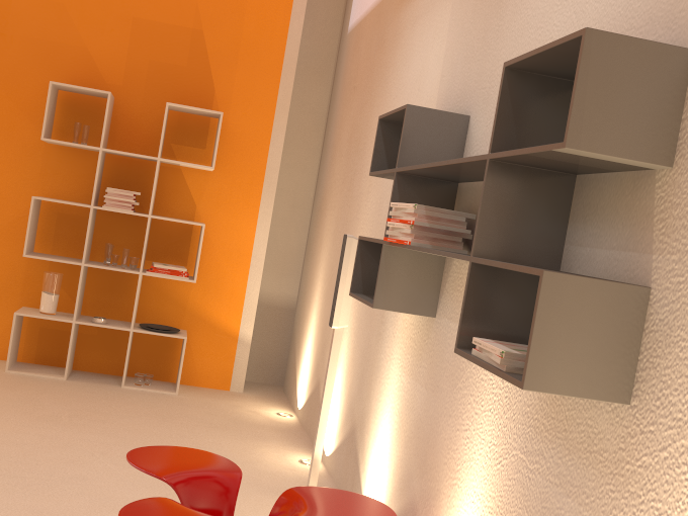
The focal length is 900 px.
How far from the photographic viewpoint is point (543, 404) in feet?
7.99

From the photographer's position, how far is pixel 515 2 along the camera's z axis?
3166 mm

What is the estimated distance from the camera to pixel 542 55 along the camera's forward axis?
7.21 ft

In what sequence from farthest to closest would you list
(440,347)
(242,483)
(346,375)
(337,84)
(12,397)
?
(337,84) → (12,397) → (346,375) → (242,483) → (440,347)

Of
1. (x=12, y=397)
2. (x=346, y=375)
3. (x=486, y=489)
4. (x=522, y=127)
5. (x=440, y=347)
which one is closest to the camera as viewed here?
(x=522, y=127)

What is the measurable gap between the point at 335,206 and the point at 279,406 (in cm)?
153

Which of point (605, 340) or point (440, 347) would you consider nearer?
point (605, 340)

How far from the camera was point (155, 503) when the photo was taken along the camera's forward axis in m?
2.62

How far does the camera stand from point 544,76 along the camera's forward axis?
7.96 feet

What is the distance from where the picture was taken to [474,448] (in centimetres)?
288

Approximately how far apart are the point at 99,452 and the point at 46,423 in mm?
554

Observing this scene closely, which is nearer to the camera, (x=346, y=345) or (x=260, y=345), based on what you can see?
(x=346, y=345)

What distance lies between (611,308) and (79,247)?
5116 millimetres

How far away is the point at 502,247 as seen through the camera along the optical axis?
243 centimetres

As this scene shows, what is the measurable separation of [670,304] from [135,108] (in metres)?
5.18

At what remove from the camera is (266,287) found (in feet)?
23.7

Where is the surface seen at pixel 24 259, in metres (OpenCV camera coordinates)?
(-2.30, 0.01, 6.38)

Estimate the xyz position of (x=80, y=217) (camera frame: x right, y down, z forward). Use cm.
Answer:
(-191, -30, 643)

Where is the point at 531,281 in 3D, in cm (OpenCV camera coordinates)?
(51, 6, 246)

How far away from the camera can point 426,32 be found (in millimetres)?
4353

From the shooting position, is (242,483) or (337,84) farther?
(337,84)

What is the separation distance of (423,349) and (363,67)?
2.79 metres

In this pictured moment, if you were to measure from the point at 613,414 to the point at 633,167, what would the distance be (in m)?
0.57
